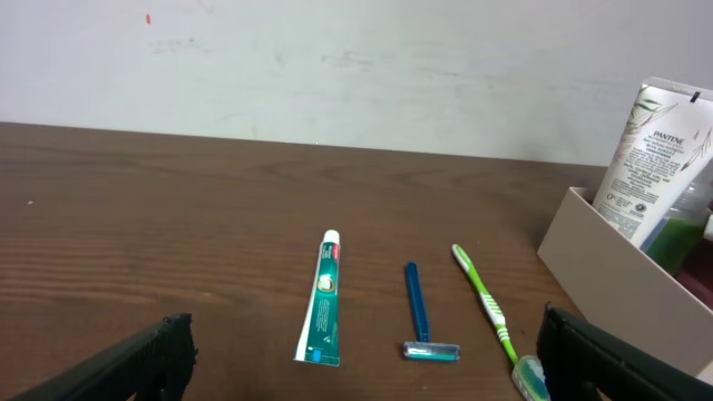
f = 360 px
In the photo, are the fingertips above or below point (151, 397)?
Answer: above
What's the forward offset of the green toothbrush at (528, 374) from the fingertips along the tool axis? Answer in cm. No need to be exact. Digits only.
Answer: 11
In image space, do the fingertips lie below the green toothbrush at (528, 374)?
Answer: no
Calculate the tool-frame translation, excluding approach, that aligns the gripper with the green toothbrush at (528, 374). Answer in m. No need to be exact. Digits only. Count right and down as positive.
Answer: 0.13, 0.16
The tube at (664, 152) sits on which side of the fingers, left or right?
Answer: right
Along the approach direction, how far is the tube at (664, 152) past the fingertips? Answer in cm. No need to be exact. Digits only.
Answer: 22
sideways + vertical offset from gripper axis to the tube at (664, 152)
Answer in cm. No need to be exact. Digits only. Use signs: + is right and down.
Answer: 25, 2
